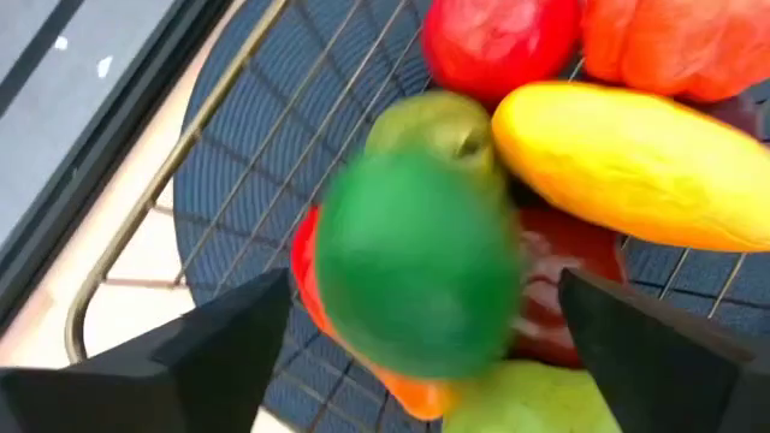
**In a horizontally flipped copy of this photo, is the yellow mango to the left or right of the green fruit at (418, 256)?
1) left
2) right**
1

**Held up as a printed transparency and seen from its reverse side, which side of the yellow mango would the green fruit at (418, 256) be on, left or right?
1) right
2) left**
1

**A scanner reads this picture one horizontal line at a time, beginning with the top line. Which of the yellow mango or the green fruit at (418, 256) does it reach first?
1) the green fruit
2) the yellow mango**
2

